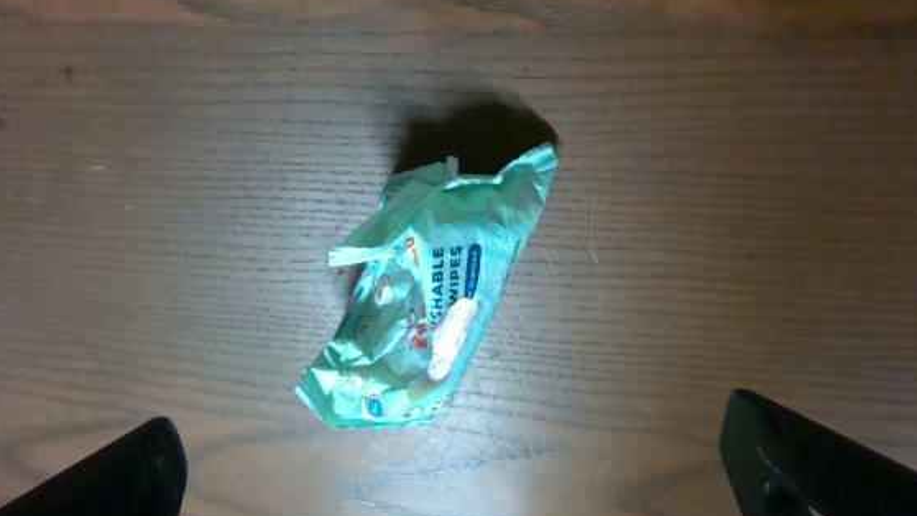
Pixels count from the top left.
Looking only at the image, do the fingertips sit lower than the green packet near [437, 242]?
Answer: Yes.
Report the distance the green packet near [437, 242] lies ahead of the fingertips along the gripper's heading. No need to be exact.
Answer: 3 inches.
